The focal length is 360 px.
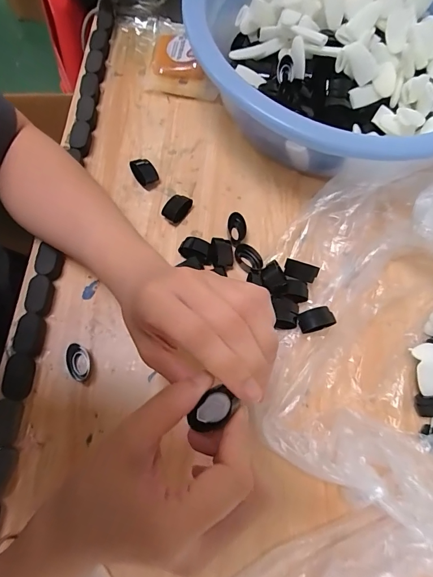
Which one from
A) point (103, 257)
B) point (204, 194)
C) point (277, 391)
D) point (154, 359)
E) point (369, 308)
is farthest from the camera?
point (204, 194)

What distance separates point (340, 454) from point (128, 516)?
0.187m

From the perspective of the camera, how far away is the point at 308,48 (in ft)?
1.392

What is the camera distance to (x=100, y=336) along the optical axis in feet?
1.123

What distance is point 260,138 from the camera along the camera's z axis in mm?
391

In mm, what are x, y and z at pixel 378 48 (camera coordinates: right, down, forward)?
(193, -287, 429)

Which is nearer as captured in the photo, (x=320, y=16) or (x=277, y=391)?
(x=277, y=391)

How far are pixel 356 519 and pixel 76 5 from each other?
1049 mm

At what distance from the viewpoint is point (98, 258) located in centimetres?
28.1

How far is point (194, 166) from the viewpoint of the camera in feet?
1.386

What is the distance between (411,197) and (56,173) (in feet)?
1.168

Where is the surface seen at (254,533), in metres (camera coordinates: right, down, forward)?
(0.031, 0.203, 0.298)

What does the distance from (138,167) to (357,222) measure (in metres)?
0.243

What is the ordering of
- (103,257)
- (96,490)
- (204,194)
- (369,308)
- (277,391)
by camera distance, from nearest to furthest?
(96,490)
(103,257)
(277,391)
(369,308)
(204,194)

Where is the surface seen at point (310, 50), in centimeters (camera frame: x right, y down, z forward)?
(11.2, -28.3, 42.7)

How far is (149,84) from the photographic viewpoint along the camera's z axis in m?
0.451

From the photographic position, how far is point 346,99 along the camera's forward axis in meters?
0.432

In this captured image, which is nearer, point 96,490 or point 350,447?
point 96,490

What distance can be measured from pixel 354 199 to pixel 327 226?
0.038 meters

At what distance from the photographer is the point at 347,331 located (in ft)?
1.162

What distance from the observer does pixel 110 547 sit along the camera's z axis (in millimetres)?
169

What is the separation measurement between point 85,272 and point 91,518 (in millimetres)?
238

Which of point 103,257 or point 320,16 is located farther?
point 320,16
